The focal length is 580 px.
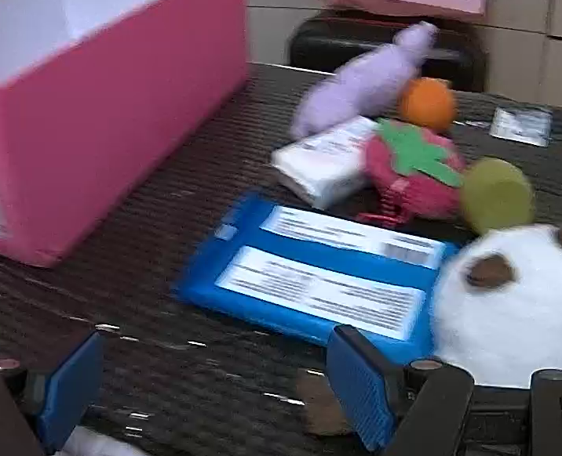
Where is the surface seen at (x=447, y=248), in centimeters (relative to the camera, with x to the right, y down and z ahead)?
(8.2, 1.0, 28.1)

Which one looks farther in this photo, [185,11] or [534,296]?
[185,11]

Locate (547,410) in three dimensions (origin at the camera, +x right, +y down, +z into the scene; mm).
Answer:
(41, 28, 79)

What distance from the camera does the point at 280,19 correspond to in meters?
1.217

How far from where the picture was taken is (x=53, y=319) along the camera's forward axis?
272 mm

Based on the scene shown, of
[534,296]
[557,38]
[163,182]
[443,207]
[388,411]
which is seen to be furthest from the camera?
[557,38]

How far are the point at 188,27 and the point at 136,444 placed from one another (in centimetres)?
28.0

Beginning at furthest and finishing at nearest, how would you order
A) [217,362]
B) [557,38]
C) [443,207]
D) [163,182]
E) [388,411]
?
[557,38]
[163,182]
[443,207]
[217,362]
[388,411]

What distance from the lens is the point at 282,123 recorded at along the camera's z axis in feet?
1.436

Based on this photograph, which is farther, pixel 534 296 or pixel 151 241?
pixel 151 241

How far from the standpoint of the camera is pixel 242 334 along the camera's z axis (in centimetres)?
26.8

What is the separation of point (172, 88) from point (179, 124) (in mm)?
31

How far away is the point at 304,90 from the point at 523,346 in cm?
33.2

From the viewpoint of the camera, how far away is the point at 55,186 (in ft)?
0.967

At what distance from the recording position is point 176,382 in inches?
9.58

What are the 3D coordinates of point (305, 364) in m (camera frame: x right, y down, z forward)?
(0.011, 0.060, 0.252)

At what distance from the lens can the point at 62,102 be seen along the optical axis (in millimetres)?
284

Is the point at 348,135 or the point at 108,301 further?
the point at 348,135

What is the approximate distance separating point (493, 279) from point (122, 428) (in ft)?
0.512

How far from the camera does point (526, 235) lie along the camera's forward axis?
21.6 cm

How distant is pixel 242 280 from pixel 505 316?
0.413 feet

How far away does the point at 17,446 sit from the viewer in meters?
0.067
